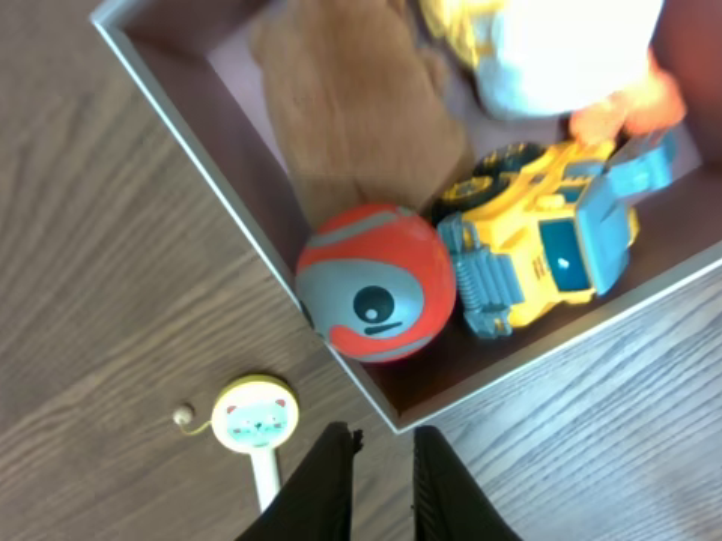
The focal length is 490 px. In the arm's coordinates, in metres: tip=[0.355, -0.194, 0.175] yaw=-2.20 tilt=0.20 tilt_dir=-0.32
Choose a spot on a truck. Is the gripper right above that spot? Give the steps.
Truck: at (542, 248)
Spot straight below the gripper: (395, 319)
Offset right in the image ≈ 0.053 m
Offset up in the image ≈ 0.017 m
Image right, in the arm's axes = (cos(yaw), sin(yaw)) = (cos(-2.20), sin(-2.20)) = (-0.589, -0.808)
Image up, in the arm's axes = (-sin(yaw), cos(yaw)) = (0.808, -0.589)
Move = offset right × image right + offset up × image up = 0.053 × (-0.589, -0.808) + 0.017 × (0.808, -0.589) = (-0.017, -0.053) m
New position = tip + move = (0.355, -0.194) + (-0.017, -0.053) = (0.338, -0.247) m
Length of the move = √((-0.017)² + (-0.053)²) = 0.056 m
Lined up (within 0.02 m)? 0.056 ≥ 0.02, so no
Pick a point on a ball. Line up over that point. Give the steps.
Ball: at (376, 286)
Spot straight below the gripper: (395, 319)
Offset right in the image ≈ -0.007 m
Offset up in the image ≈ 0.011 m
Image right, in the arm's axes = (cos(yaw), sin(yaw)) = (cos(-2.20), sin(-2.20)) = (-0.589, -0.808)
Image up, in the arm's axes = (-sin(yaw), cos(yaw)) = (0.808, -0.589)
Move = offset right × image right + offset up × image up = -0.007 × (-0.589, -0.808) + 0.011 × (0.808, -0.589) = (0.013, -0.001) m
New position = tip + move = (0.355, -0.194) + (0.013, -0.001) = (0.368, -0.195) m
Length of the move = √(0.013² + (-0.001)²) = 0.013 m
Lined up before moving (within 0.02 m)? 0.013 < 0.02, so yes
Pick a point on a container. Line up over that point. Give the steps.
Container: at (190, 137)
Spot straight below the gripper: (395, 319)
Offset right in the image ≈ -0.078 m
Offset up in the image ≈ 0.056 m
Image right, in the arm's axes = (cos(yaw), sin(yaw)) = (cos(-2.20), sin(-2.20)) = (-0.589, -0.808)
Image up, in the arm's axes = (-sin(yaw), cos(yaw)) = (0.808, -0.589)
Move = offset right × image right + offset up × image up = -0.078 × (-0.589, -0.808) + 0.056 × (0.808, -0.589) = (0.091, 0.030) m
New position = tip + move = (0.355, -0.194) + (0.091, 0.030) = (0.446, -0.164) m
Length of the move = √(0.091² + 0.030²) = 0.096 m
Lined up before moving (within 0.02 m)? 0.096 ≥ 0.02, so no
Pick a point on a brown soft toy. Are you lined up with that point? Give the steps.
Brown soft toy: at (355, 120)
Spot straight below the gripper: (395, 319)
Offset right in the image ≈ -0.017 m
Offset up in the image ≈ 0.063 m
Image right, in the arm's axes = (cos(yaw), sin(yaw)) = (cos(-2.20), sin(-2.20)) = (-0.589, -0.808)
Image up, in the arm's axes = (-sin(yaw), cos(yaw)) = (0.808, -0.589)
Move = offset right × image right + offset up × image up = -0.017 × (-0.589, -0.808) + 0.063 × (0.808, -0.589) = (0.061, -0.023) m
New position = tip + move = (0.355, -0.194) + (0.061, -0.023) = (0.416, -0.217) m
Length of the move = √(0.061² + (-0.023)²) = 0.065 m
Lined up (within 0.02 m)? 0.065 ≥ 0.02, so no
